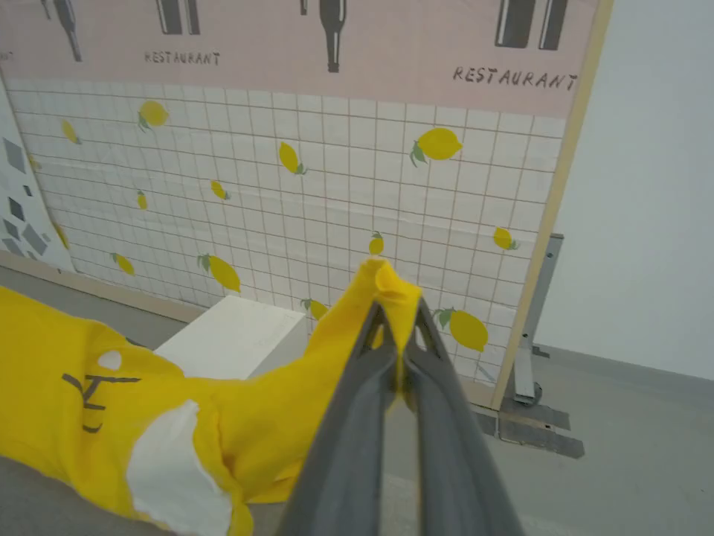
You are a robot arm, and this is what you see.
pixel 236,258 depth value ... 87 centimeters
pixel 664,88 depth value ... 55 centimeters
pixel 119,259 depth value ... 103 centimeters
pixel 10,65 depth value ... 85 centimeters
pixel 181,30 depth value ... 66 centimeters
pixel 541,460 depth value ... 67 centimeters
